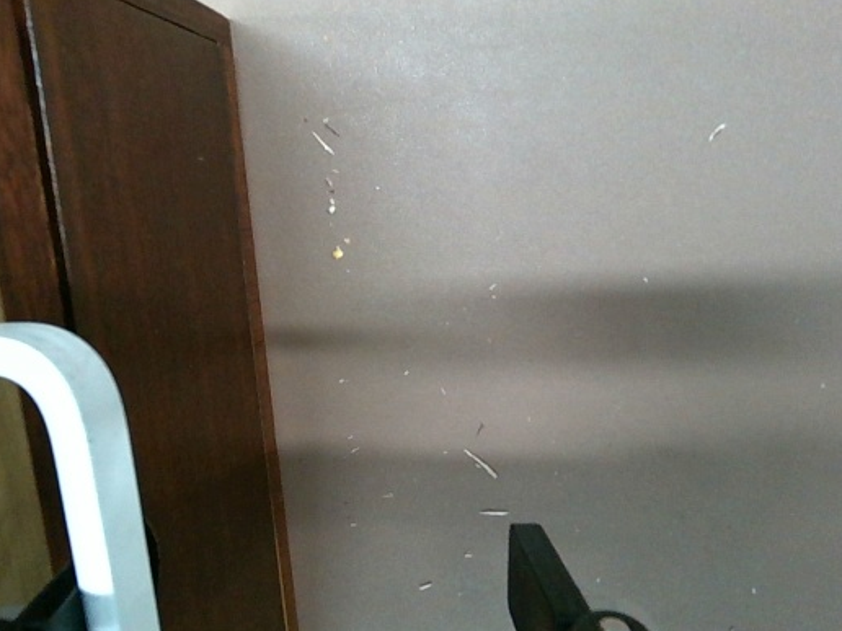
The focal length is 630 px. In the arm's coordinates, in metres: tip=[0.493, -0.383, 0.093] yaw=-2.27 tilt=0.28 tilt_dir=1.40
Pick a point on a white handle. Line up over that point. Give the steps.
White handle: at (44, 359)
Going straight down, the gripper lands at: (400, 400)
Error right in the picture ≈ -0.034 m
Error up in the picture ≈ 0.064 m
Picture right, in the arm's axes = (cos(yaw), sin(yaw)) = (cos(-2.27), sin(-2.27)) = (-0.644, -0.765)
Picture up, in the arm's axes = (-sin(yaw), cos(yaw)) = (0.765, -0.644)
Move = error right * picture right + error up * picture up = -0.034 * (-0.644, -0.765) + 0.064 * (0.765, -0.644) = (0.071, -0.015) m
Target = tip + move = (0.493, -0.383) + (0.071, -0.015) = (0.564, -0.398) m
Length of the move = sqrt(0.071^2 + (-0.015)^2) = 0.073 m
Already lined up (within 0.02 m)? 0.073 >= 0.02, so no
